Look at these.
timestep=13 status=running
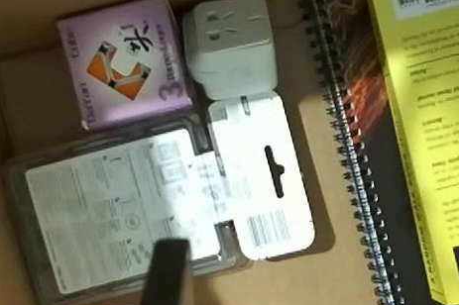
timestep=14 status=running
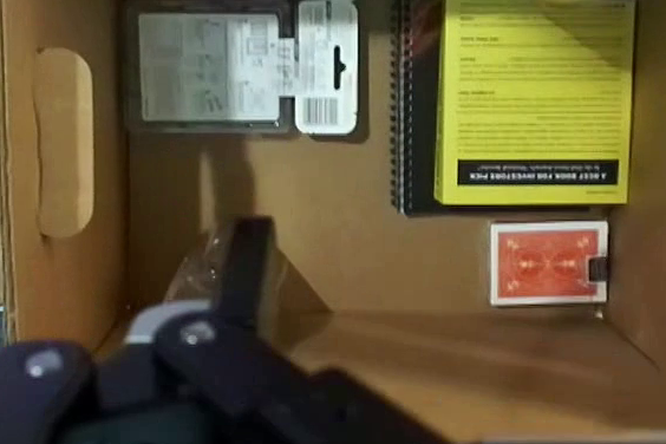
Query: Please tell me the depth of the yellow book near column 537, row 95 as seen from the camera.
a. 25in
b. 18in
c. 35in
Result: a.
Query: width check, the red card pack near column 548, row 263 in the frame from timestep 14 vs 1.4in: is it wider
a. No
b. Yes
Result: b.
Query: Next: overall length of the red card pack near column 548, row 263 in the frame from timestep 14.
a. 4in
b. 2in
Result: a.
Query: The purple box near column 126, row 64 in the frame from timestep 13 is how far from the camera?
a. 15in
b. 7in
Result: a.
